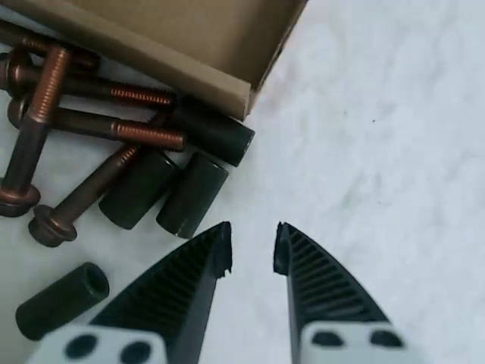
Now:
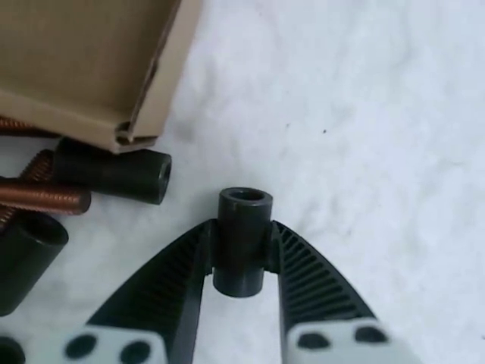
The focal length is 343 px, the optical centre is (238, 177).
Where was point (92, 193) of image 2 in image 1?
[188, 150]
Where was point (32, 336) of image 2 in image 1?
[116, 266]
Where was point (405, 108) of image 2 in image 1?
[435, 110]
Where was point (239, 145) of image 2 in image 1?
[306, 125]
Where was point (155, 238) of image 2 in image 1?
[231, 192]
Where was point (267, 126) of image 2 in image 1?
[329, 112]
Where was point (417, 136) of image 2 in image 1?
[444, 133]
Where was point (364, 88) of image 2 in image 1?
[405, 91]
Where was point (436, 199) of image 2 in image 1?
[457, 185]
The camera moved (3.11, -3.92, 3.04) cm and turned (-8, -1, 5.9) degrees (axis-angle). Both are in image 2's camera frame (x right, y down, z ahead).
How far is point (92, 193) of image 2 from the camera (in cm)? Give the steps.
Match in image 1: (188, 150)
Lens distortion: small
With the camera's turn undone = (188, 150) rotated by (8, 1, -5.9) degrees = (188, 106)
Parallax in x = 188 - 92 = 96 px
Pixels from centre = 188 - 238 = -50 px
Depth = (focal length · move right - pixels from centre · move ahead) / parallax = (343 · 3.11 - (-50) · 3.04) / 96 = (1066.73 - (-152)) / 96 = 1218.73 / 96 = 12.7 cm
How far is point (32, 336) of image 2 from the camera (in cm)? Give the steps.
Match in image 1: (116, 266)
Lens distortion: small
With the camera's turn undone = (116, 266) rotated by (8, 1, -5.9) degrees = (133, 227)
Parallax in y = 227 - 336 = -109 px
Pixels from centre = 227 - 177 = 50 px
Depth = (focal length · move down - pixels from centre · move ahead) / parallax = (343 · (-3.92) - 50 · 3.04) / (-109) = (-1344.56 - 152) / (-109) = -1496.56 / (-109) = 13.7 cm
